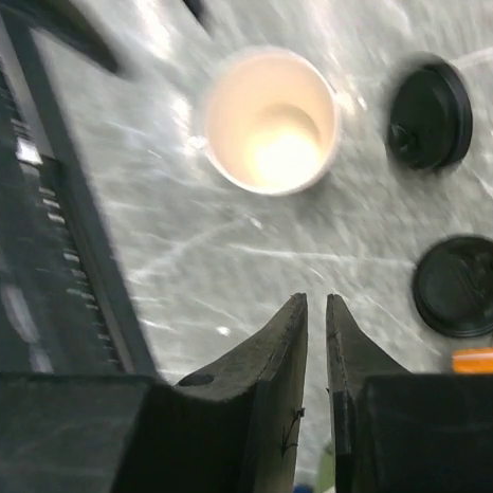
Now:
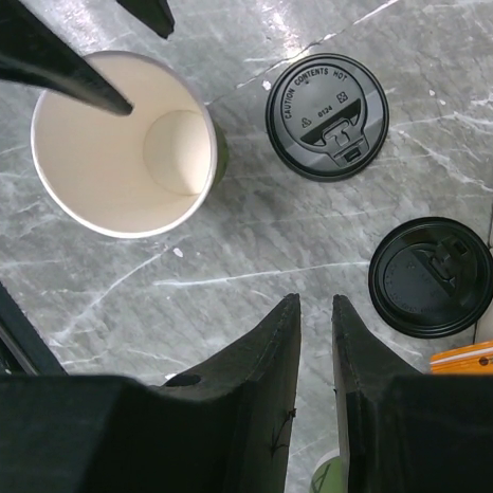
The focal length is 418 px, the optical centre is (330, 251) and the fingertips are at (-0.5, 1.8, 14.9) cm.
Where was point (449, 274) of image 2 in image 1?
[480, 286]
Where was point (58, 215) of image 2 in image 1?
[165, 171]
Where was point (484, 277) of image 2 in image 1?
out of view
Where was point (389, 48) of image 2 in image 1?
[466, 90]
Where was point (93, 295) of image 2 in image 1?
[175, 245]
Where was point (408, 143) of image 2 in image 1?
[465, 170]
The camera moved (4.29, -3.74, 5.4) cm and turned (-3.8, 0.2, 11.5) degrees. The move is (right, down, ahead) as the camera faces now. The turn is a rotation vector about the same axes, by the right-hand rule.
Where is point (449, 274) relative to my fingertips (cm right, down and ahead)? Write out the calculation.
In image 1: (480, 286)
Lens distortion: small
Corrected for the turn = (480, 286) rotated by (3.8, -0.2, -11.5) degrees = (479, 228)
Shift in y = 228 - 274 = -46 px
Pixels from centre = 228 - 251 = -23 px
Depth = (focal length × move down - pixels from centre × move ahead) / shift = (418 × (-3.74) - (-23) × 5.4) / (-46) = (-1563.32 - (-124.2)) / (-46) = -1439.12 / (-46) = 31.3 cm
Right of the camera = (x - centre x) × depth / focal length = (449 - 330) × 31.3 / 418 = 8.9 cm
Down from the camera = (y - centre y) × depth / focal length = (274 - 251) × 31.3 / 418 = 1.7 cm
Offset = (right, down, depth) - fingertips = (8.9, 1.7, 31.3) - (-0.5, 1.8, 14.9) = (9.4, -0.1, 16.4) cm
Would closing now pinch that exact spot? no
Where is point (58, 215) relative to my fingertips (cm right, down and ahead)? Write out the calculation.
In image 1: (165, 171)
Lens distortion: small
Corrected for the turn = (165, 171) rotated by (3.8, -0.2, -11.5) degrees = (146, 177)
Shift in x = 146 - 58 = 88 px
Pixels from centre = 146 - 330 = -184 px
Depth = (focal length × move right - pixels from centre × move ahead) / shift = (418 × 4.29 - (-184) × 5.4) / 88 = (1793.22 - (-993.6)) / 88 = 2786.82 / 88 = 31.7 cm
Right of the camera ≈ -20.9 cm
Down from the camera ≈ -2.8 cm
Offset = (right, down, depth) - fingertips = (-20.9, -2.8, 31.7) - (-0.5, 1.8, 14.9) = (-20.4, -4.6, 16.8) cm
Would closing now pinch that exact spot? no
